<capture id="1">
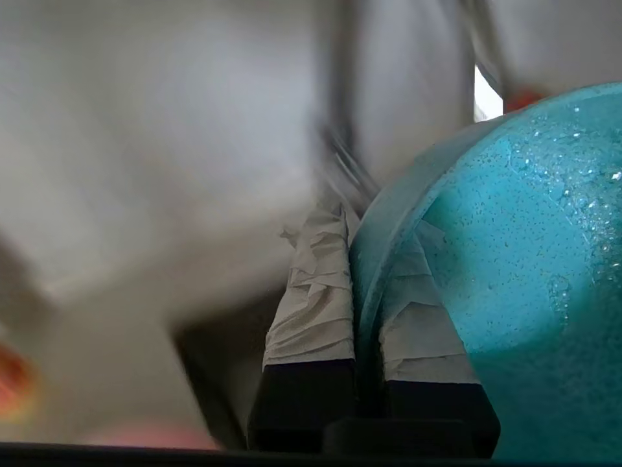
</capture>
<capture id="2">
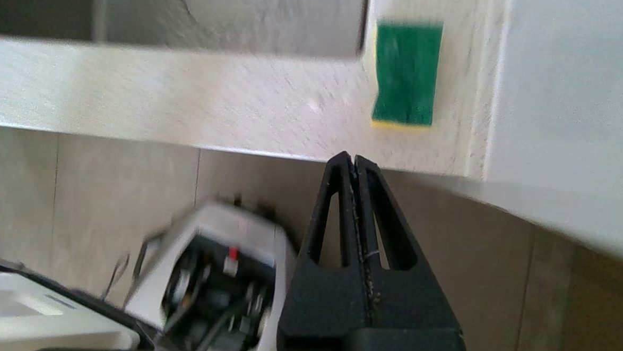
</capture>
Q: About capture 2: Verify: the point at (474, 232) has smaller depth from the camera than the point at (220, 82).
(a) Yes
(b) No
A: (b) No
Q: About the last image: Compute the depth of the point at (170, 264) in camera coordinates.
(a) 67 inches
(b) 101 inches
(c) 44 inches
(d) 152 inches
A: (c) 44 inches
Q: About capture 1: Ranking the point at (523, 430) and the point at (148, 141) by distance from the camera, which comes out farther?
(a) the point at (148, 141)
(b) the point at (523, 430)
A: (a) the point at (148, 141)
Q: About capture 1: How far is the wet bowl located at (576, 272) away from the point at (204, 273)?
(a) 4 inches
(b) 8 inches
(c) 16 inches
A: (c) 16 inches
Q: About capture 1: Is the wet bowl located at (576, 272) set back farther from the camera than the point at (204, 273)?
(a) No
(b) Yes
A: (a) No
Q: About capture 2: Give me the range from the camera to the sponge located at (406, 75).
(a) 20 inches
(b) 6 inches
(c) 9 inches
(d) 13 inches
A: (d) 13 inches
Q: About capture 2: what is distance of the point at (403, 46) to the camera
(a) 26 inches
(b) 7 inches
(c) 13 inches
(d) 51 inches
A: (c) 13 inches
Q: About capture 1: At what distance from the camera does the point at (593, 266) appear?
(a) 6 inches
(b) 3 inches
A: (a) 6 inches
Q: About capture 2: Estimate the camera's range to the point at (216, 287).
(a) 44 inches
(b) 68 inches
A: (a) 44 inches
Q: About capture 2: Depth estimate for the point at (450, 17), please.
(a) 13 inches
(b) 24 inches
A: (a) 13 inches
